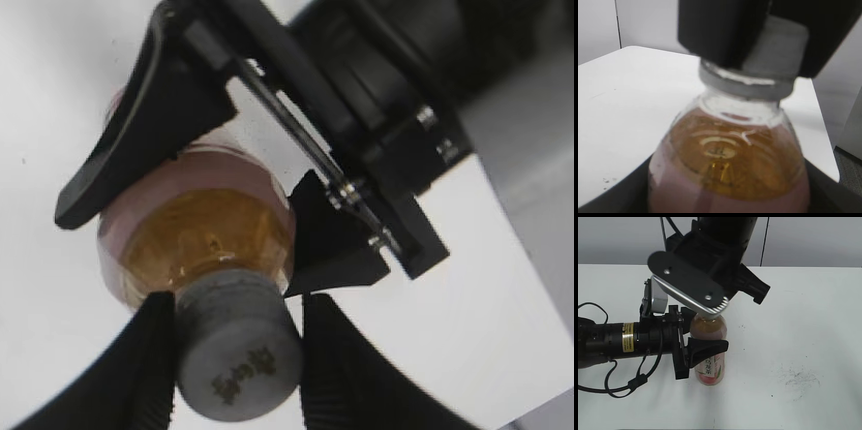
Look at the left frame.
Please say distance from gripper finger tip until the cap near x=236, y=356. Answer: ~0.015 m.
